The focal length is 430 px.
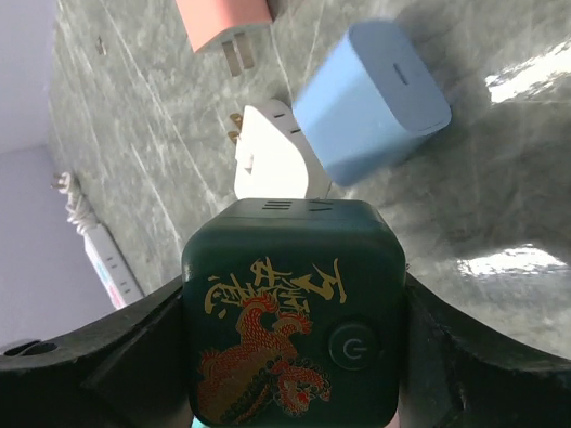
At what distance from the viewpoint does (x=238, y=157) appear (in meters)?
0.232

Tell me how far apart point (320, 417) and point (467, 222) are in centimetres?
8.6

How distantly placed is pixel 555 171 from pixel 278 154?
0.115 m

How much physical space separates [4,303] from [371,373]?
85.2cm

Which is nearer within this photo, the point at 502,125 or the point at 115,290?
the point at 502,125

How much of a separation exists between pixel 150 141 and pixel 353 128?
278 millimetres

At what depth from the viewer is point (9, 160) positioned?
32.30 inches

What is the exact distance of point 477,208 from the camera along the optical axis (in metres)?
0.145

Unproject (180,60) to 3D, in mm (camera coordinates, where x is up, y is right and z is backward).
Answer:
(98, -67, -278)

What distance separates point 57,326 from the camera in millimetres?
804

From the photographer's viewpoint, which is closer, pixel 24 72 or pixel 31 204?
pixel 24 72

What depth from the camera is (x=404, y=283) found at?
0.341 ft

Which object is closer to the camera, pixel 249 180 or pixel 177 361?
pixel 177 361

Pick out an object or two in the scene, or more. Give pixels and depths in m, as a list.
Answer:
- blue charger [371,103]: 0.129 m
- dark green cube [289,287]: 0.103 m
- white plug [268,163]: 0.210 m

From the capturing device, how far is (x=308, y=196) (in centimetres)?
19.7

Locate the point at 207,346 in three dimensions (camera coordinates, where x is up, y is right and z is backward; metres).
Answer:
(-0.033, -0.019, -0.107)

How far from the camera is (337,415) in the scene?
0.108 meters

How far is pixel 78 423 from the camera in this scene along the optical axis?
6.7cm
